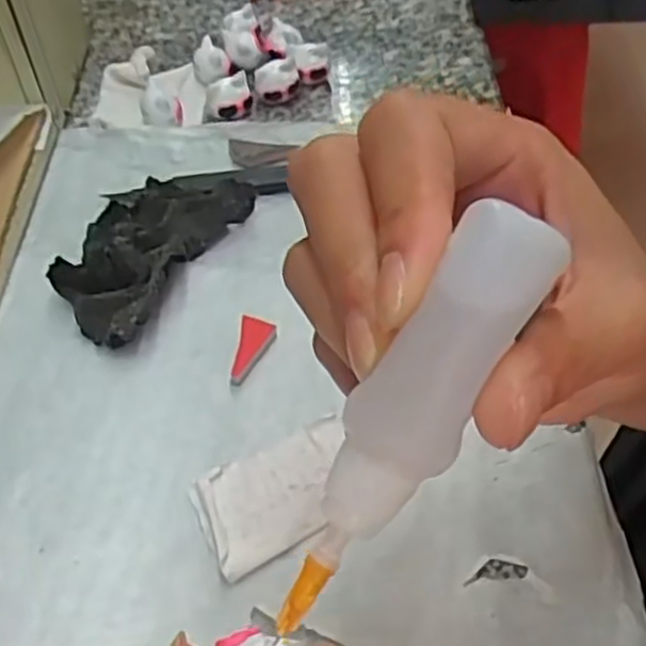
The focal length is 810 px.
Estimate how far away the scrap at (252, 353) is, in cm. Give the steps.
Opposite edges: (251, 316), (237, 386)
Real size ≈ 3.0 cm
Size in the image = √((251 - 237)² + (386 - 316)²) = 71 px
Distance from the camera = focal length · real size / size in the image = 810 · 3.0 / 71 = 34.2 cm
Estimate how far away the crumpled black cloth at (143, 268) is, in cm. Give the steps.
Opposite edges: (231, 177), (83, 335)
Real size ≈ 10.1 cm
Size in the image = √((231 - 83)² + (335 - 177)²) = 216 px
Distance from the camera = focal length · real size / size in the image = 810 · 10.1 / 216 = 37.9 cm
